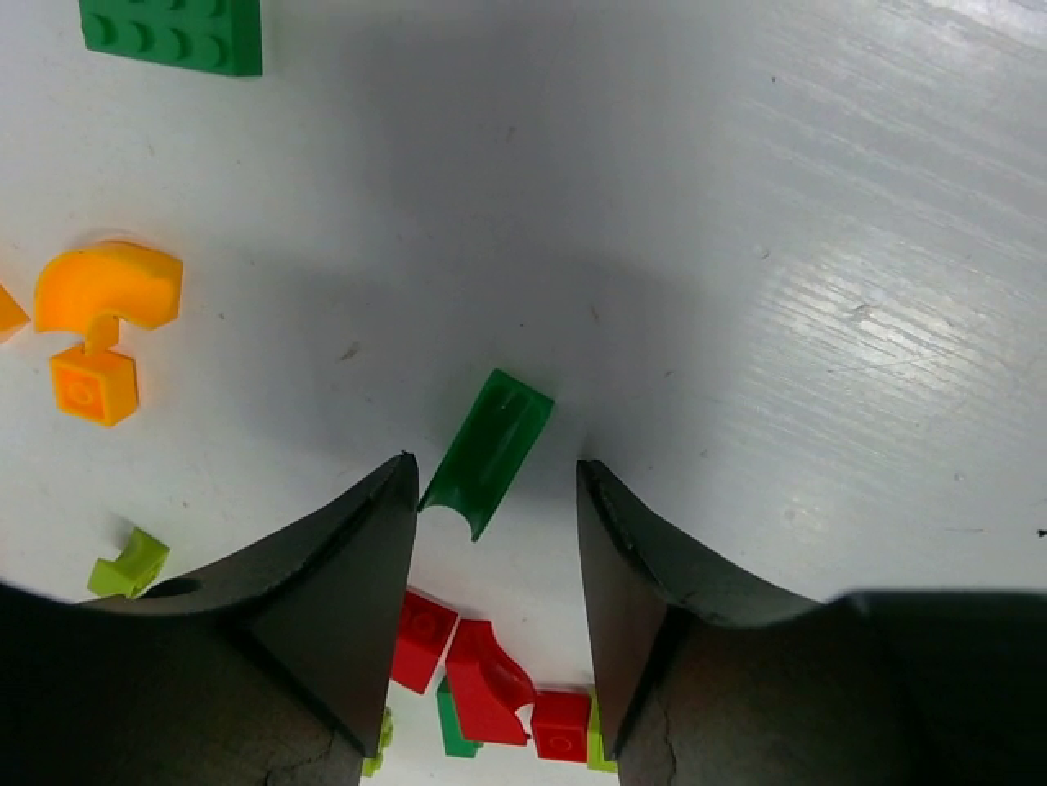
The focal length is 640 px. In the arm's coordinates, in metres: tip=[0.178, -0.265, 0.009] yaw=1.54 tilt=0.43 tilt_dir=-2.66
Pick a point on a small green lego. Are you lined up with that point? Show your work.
Small green lego: pixel (213, 36)
Where the gripper would land: (495, 473)
Error right in the image ≈ -0.053 m
Error up in the image ≈ 0.088 m
Image right, in the arm's axes = (cos(yaw), sin(yaw)) = (cos(1.54), sin(1.54)) = (0.031, 1.000)
Image up, in the arm's axes = (-sin(yaw), cos(yaw)) = (-1.000, 0.031)
Move = error right × image right + error up × image up = -0.053 × (0.031, 1.000) + 0.088 × (-1.000, 0.031) = (-0.090, -0.050) m
New position = tip + move = (0.178, -0.265) + (-0.090, -0.050) = (0.088, -0.315) m
Distance to move = √((-0.090)² + (-0.050)²) = 0.103 m
Lined up (within 0.02 m)? 0.103 ≥ 0.02, so no
